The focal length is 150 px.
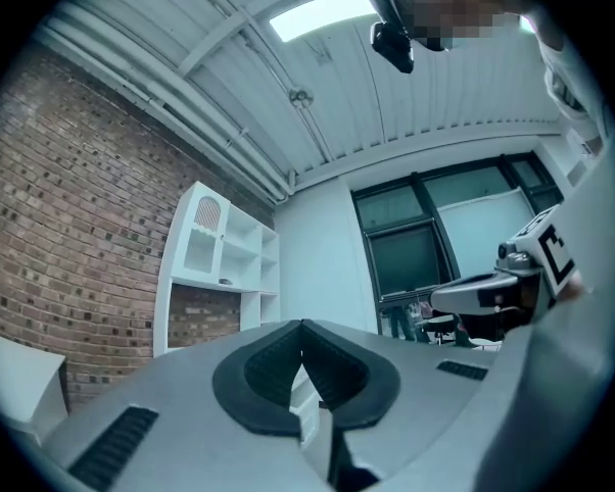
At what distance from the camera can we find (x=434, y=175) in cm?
166.9

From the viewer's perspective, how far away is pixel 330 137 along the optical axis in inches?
63.32

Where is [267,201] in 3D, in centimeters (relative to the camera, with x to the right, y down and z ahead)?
(-57.3, -63.9, 210.8)

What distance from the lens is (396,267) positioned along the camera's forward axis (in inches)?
65.53

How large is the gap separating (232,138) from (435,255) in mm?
2448

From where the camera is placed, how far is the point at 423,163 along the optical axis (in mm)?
1624

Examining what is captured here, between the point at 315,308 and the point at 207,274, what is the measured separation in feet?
3.577

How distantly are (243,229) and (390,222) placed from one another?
169.0 cm

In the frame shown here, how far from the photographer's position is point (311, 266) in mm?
1690

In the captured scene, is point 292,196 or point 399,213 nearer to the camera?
point 399,213

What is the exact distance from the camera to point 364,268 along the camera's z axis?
145.2 cm

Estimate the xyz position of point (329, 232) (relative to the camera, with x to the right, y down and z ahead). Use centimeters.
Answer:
(25.0, -15.8, 174.2)

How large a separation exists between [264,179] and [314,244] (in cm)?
95.2

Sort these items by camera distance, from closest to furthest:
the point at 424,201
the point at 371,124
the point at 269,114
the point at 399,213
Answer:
the point at 269,114, the point at 371,124, the point at 424,201, the point at 399,213

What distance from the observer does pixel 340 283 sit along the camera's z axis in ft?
4.929

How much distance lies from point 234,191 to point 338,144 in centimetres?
138.0

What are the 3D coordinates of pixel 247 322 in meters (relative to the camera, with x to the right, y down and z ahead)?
(-0.492, 0.636, 1.145)

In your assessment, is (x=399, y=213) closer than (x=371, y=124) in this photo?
No

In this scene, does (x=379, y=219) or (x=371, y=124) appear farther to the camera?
(x=379, y=219)

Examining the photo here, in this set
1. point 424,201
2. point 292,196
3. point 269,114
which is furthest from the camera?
point 292,196

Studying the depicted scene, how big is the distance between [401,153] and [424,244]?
1.125 meters

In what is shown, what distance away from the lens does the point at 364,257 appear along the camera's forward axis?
1.489 meters

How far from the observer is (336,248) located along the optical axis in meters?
1.644
